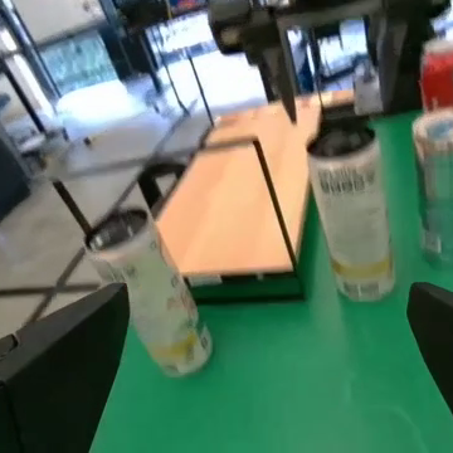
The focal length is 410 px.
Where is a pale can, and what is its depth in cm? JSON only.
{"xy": [346, 171], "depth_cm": 31.0}
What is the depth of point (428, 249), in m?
0.39
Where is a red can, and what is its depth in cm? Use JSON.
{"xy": [449, 54], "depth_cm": 49.6}
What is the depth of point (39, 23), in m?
3.63
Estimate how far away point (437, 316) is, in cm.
9.3
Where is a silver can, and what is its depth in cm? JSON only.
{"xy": [447, 130], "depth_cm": 32.8}
